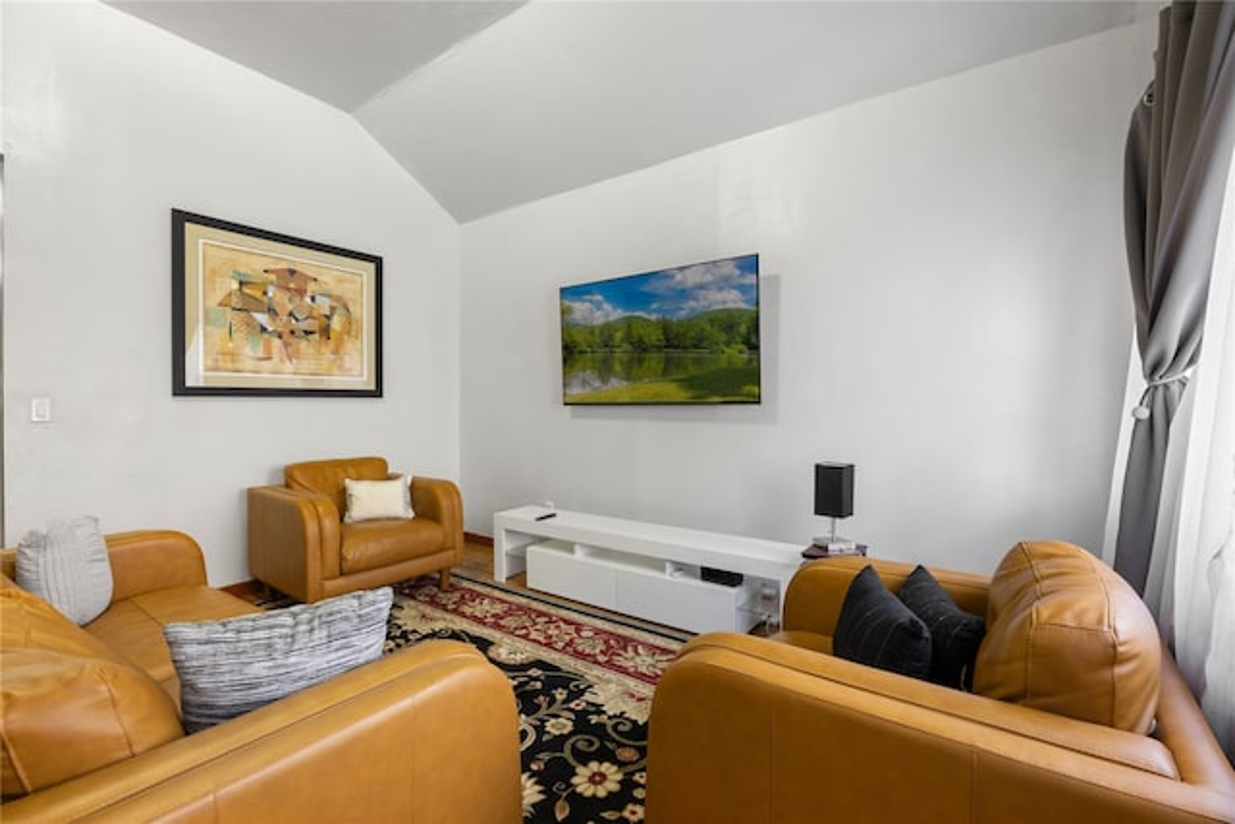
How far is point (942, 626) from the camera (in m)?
1.26
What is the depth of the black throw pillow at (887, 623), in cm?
129.8
